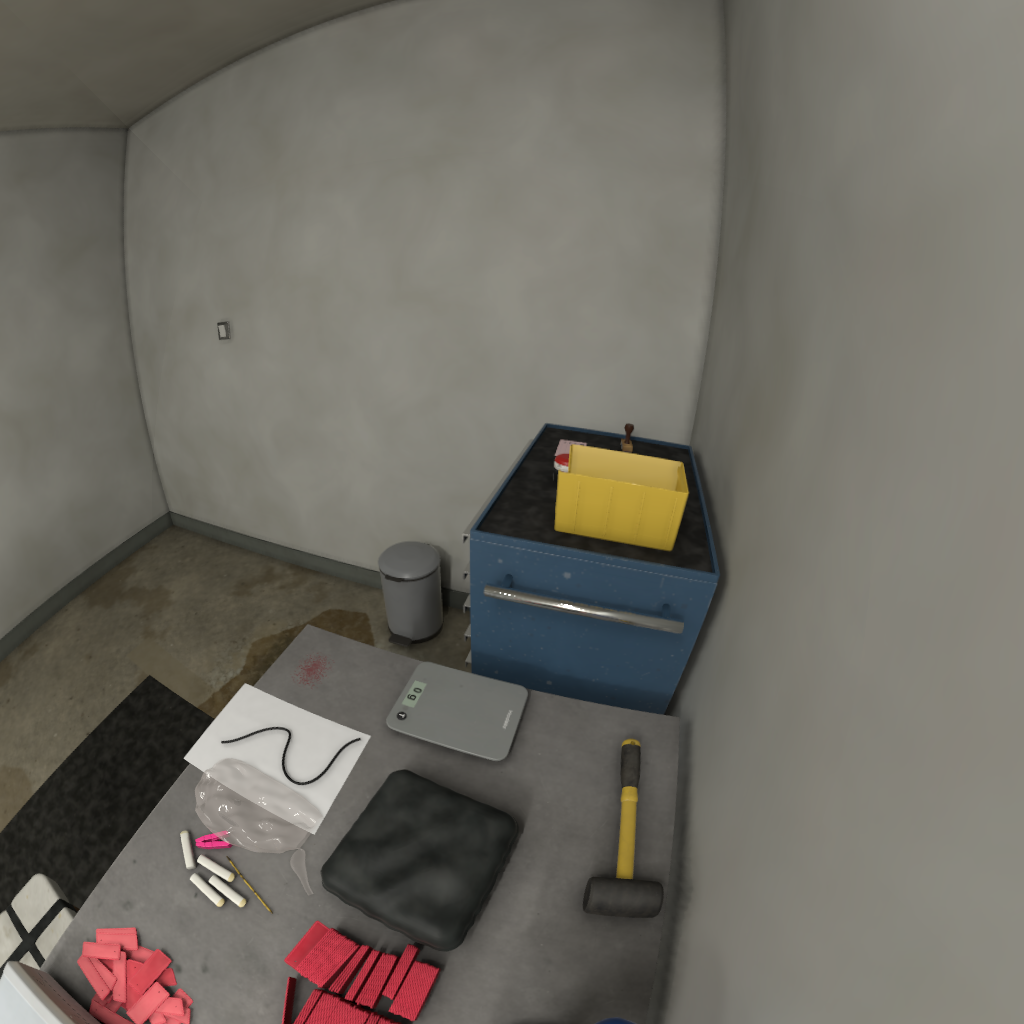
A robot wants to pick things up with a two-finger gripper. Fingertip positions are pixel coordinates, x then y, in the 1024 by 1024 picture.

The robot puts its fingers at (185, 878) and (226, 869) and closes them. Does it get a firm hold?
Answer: No

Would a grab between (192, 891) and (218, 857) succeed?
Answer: Yes

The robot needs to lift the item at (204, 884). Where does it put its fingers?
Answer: [[204, 904], [226, 862]]

